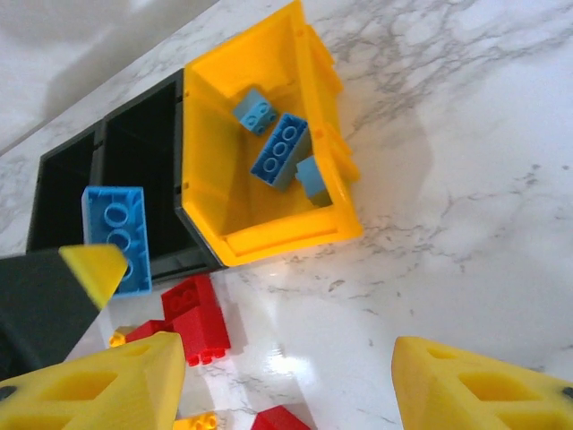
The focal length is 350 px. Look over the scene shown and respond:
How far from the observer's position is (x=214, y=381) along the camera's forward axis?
0.310 metres

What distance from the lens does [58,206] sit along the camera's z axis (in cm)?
42.2

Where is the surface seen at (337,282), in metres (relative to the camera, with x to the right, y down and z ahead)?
(0.040, 0.051, 0.276)

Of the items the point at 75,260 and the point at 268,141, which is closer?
the point at 75,260

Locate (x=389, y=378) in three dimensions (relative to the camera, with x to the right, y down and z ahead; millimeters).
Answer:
(70, 109, 239)

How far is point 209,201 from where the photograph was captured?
11.26 inches

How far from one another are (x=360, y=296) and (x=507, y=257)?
0.101 meters

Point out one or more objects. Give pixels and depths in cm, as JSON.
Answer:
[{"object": "black bins", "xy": [134, 126], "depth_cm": 38.0}]

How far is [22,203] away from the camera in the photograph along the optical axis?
0.604m

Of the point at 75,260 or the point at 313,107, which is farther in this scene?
the point at 313,107

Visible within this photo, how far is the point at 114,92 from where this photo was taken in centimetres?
53.9

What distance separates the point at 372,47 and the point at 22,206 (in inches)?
24.37

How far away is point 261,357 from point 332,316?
0.238 feet

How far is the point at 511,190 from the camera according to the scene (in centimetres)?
23.0

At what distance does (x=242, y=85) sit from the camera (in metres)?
0.335

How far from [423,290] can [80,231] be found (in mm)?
404

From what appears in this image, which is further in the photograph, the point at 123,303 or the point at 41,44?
the point at 41,44

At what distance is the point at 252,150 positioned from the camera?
35.2 centimetres
